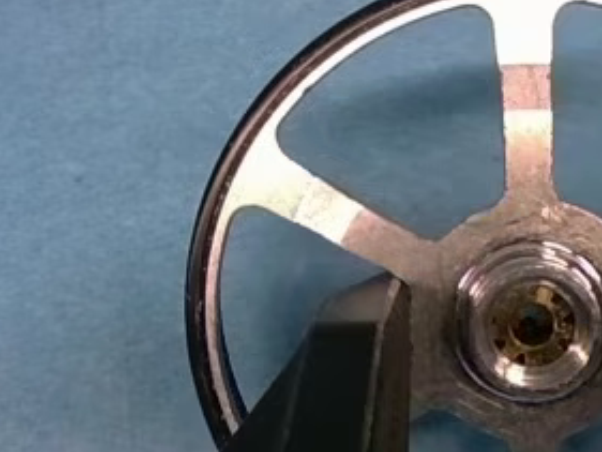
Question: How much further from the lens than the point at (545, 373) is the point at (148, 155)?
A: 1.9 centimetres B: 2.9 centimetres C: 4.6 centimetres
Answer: C

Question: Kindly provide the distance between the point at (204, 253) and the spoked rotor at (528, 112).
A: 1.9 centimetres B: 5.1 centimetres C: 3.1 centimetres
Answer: B

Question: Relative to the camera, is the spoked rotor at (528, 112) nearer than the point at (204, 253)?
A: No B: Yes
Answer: B

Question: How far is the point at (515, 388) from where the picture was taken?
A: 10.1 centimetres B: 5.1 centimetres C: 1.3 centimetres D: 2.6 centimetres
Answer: A

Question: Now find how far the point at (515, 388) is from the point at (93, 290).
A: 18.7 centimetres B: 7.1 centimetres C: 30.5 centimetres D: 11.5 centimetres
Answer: B

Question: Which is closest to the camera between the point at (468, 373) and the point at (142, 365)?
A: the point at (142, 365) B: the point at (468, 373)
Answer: B

